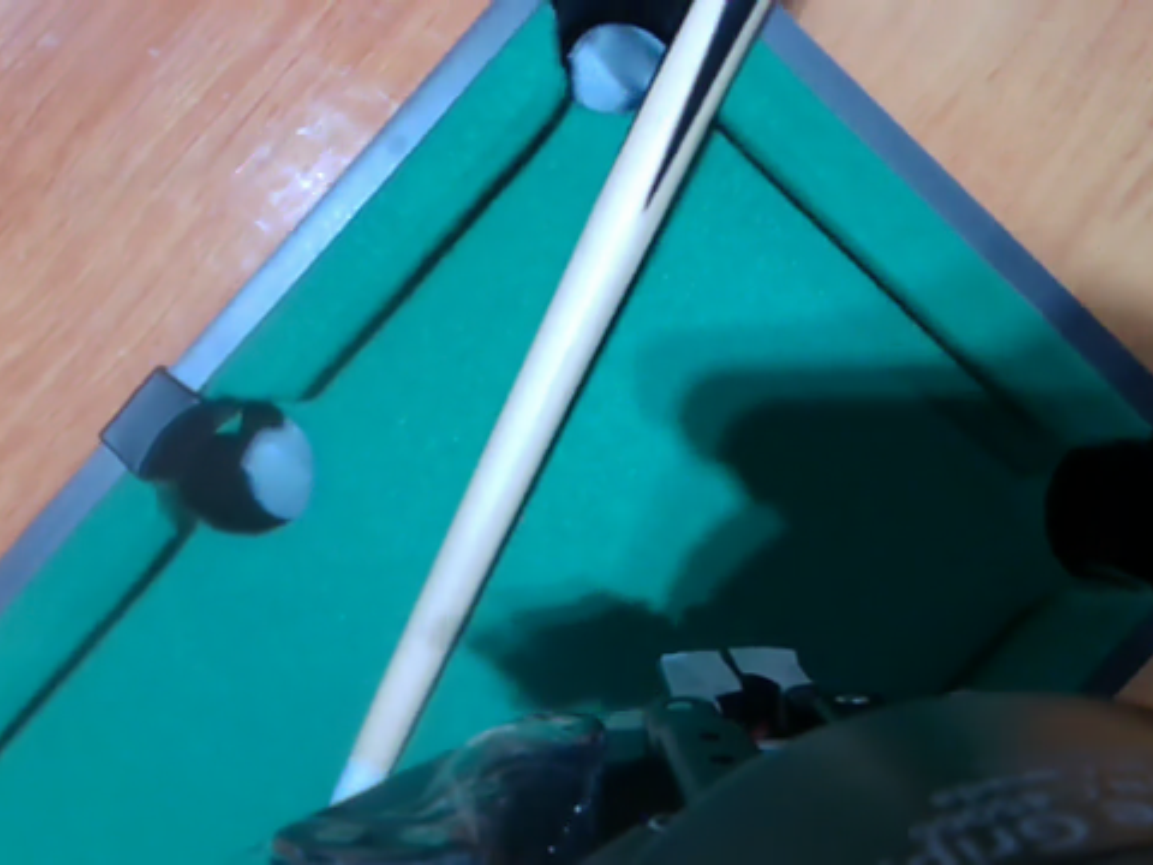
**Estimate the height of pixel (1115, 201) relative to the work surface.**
0.0 cm

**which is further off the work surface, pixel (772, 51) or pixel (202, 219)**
pixel (772, 51)

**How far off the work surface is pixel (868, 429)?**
5.5 cm

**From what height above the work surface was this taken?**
33.9 cm

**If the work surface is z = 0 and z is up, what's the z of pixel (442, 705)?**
5.5 cm

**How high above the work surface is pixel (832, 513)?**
5.5 cm

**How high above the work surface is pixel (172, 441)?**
7.0 cm

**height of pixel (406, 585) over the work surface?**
5.4 cm

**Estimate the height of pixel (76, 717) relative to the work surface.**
5.5 cm

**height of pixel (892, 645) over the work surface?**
5.5 cm

